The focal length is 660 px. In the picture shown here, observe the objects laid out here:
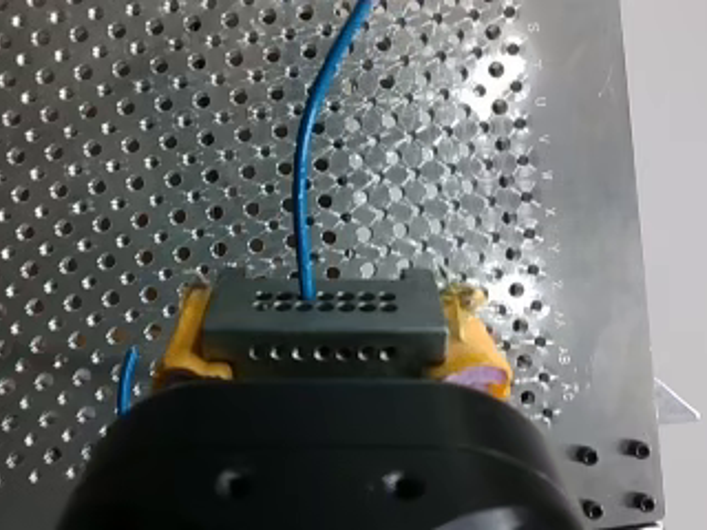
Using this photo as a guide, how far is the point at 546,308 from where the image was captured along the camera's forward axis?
37.4 centimetres

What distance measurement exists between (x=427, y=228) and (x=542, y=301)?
76mm

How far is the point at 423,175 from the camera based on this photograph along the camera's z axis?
0.366 meters

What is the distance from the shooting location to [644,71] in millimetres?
384

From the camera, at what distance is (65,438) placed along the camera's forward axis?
1.154ft

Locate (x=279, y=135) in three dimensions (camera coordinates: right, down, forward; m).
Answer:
(-0.041, -0.071, 0.363)

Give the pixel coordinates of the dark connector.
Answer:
(321, 321)

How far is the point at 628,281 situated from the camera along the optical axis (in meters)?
0.378

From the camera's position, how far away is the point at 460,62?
1.204ft

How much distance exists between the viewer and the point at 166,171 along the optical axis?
0.353 m

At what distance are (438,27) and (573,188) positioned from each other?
0.379ft

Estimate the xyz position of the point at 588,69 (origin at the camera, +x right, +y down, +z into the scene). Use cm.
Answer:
(12.9, -10.8, 37.4)

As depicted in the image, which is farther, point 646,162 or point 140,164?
point 646,162

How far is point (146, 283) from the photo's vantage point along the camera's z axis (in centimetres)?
35.3

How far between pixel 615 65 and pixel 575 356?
16.3 centimetres

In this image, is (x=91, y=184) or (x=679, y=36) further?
(x=679, y=36)

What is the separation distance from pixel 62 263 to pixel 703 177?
362 mm
